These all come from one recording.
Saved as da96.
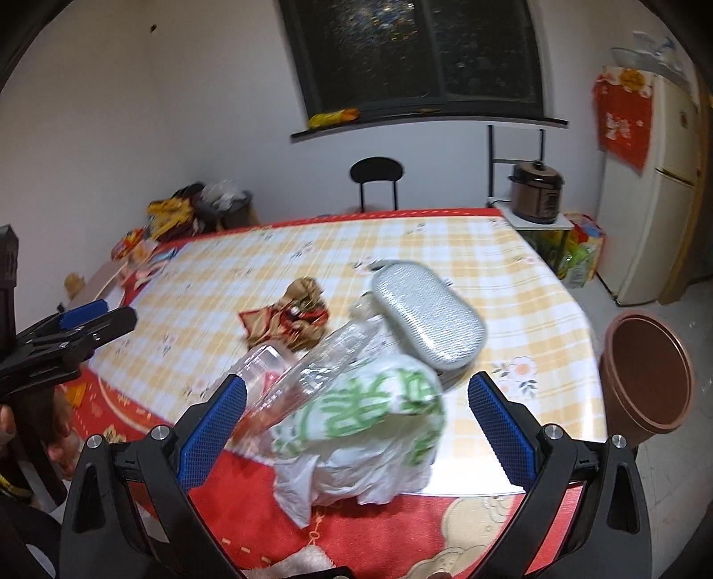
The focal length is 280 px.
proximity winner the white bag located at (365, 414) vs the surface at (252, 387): the white bag located at (365, 414)
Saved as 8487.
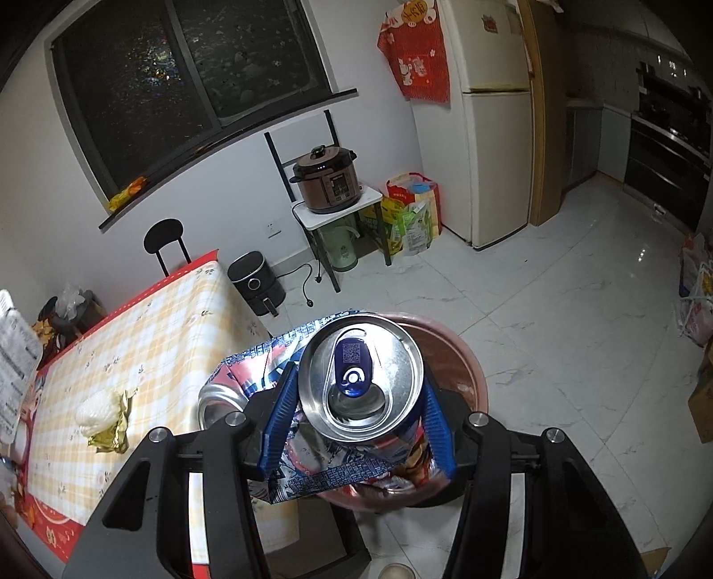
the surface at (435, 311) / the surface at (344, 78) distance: 131.1 cm
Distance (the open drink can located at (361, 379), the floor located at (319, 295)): 142.0 cm
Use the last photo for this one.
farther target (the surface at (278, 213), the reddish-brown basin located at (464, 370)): the surface at (278, 213)
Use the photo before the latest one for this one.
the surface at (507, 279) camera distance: 42.6 cm
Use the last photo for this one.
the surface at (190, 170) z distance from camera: 110.7 cm
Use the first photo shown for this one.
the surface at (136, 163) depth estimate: 98.0 cm
